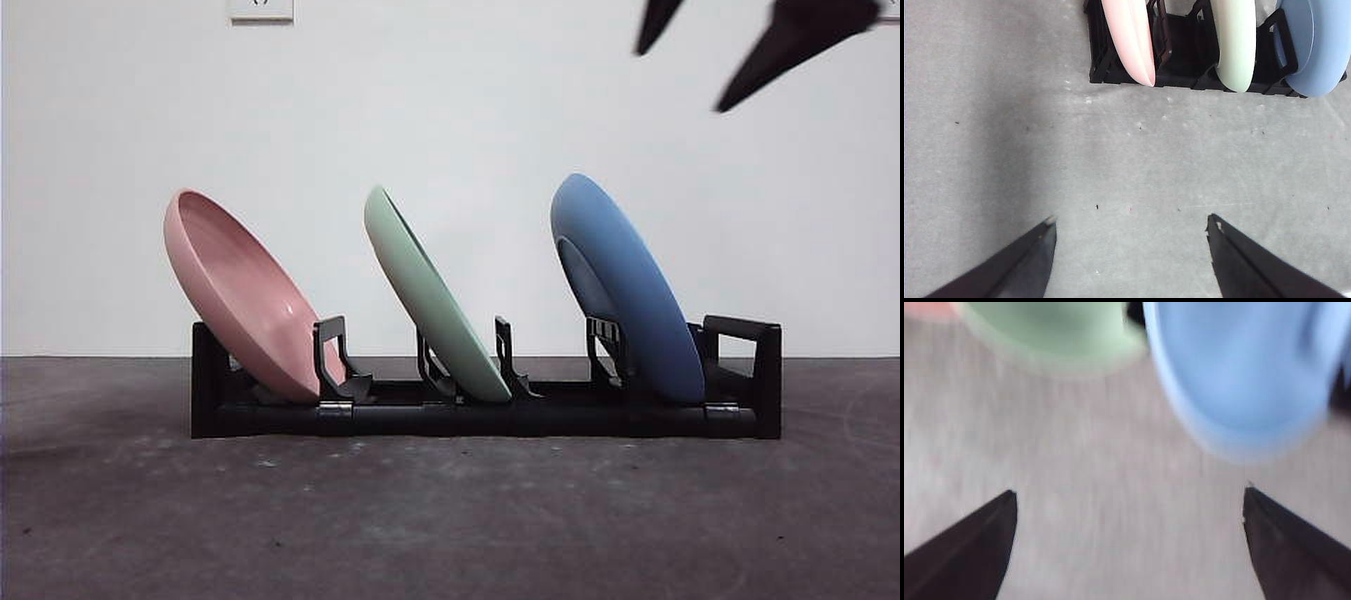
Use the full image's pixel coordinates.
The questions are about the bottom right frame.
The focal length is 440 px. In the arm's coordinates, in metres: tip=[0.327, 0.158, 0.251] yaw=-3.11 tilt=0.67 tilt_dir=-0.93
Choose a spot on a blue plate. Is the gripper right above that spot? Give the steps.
Blue plate: pixel (1257, 313)
Spot straight below the gripper: (1253, 485)
Error right in the image ~ 0.020 m
Error up in the image ~ 0.097 m
Image right, in the arm's axes = (cos(yaw), sin(yaw)) = (cos(-3.11), sin(-3.11)) = (-1.000, -0.032)
Image up, in the arm's axes = (-sin(yaw), cos(yaw)) = (0.032, -1.000)
Move = error right * image right + error up * image up = 0.020 * (-1.000, -0.032) + 0.097 * (0.032, -1.000) = (-0.017, -0.098) m
New position = tip + move = (0.327, 0.158) + (-0.017, -0.098) = (0.310, 0.060) m
Length of the move = sqrt((-0.017)**2 + (-0.098)**2) = 0.099 m
Lined up (within 0.02 m)? 0.099 >= 0.02, so no
